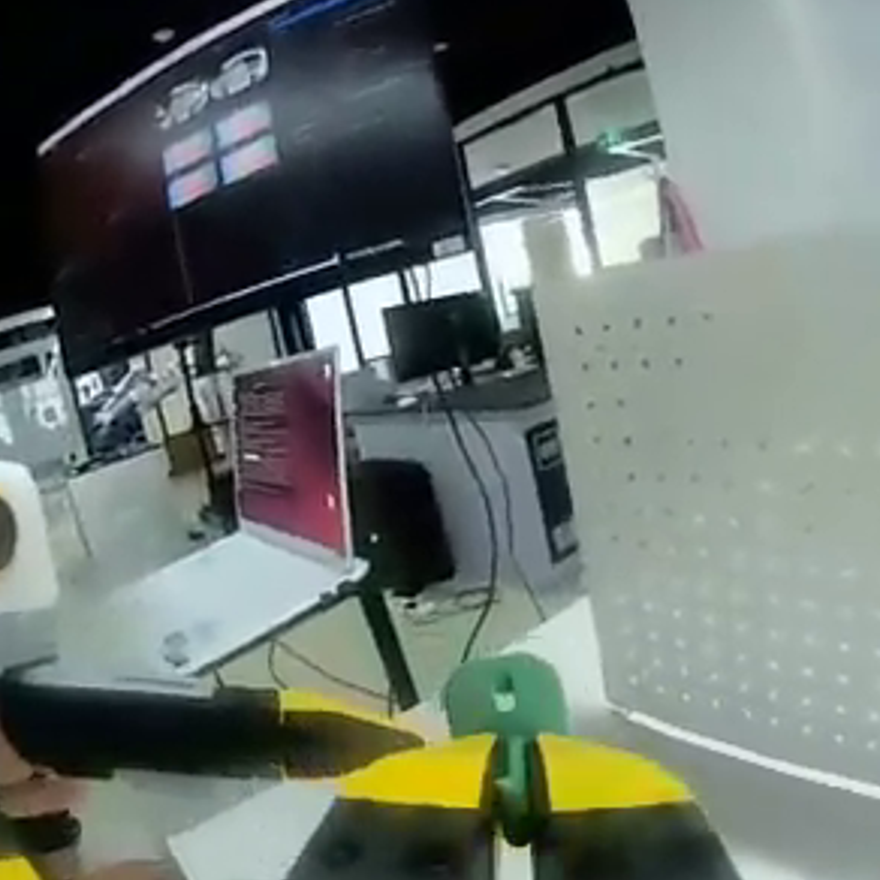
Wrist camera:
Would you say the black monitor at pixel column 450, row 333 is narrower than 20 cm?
no
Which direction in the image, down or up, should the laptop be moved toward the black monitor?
up
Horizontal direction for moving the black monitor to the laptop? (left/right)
left
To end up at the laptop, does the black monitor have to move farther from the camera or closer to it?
closer
